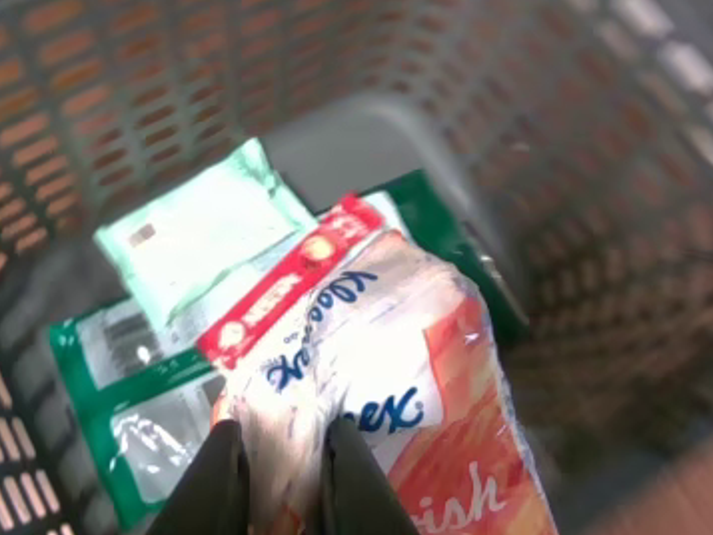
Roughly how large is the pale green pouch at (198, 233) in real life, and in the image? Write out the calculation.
Real span: about 13.4 cm
Endpoints: (123, 284), (281, 178)
Apparent span = sqrt((281 - 123)^2 + (284 - 178)^2) = 190 px
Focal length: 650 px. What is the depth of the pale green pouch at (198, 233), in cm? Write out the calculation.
Distance = focal length * real span / apparent span = 650 * 13.4 / 190 = 45.8 cm
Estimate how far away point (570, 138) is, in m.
0.394
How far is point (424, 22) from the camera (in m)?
0.442
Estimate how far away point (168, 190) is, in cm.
46.9
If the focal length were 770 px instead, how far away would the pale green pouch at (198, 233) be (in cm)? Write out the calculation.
Distance = focal length * real span / apparent span = 770 * 13.4 / 190 = 54.3 cm
